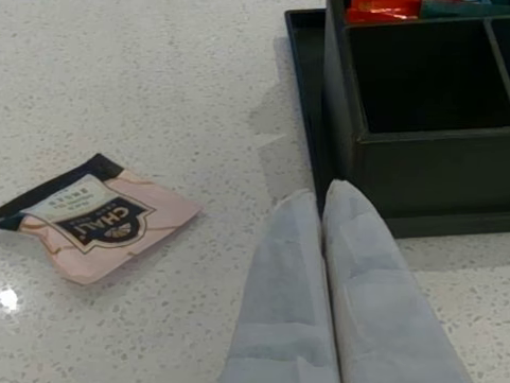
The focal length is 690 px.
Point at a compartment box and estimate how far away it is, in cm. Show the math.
Location: (503, 111)
Opposite edges: (500, 16), (508, 210)
Apparent span = sqrt((508 - 500)^2 + (210 - 16)^2) = 194 px
True span ≈ 10.8 cm
Depth = focal length * true span / apparent span = 690 * 10.8 / 194 = 38.4 cm
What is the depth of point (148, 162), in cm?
43.0
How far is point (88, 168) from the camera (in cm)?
42.3
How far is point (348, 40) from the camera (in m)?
0.367
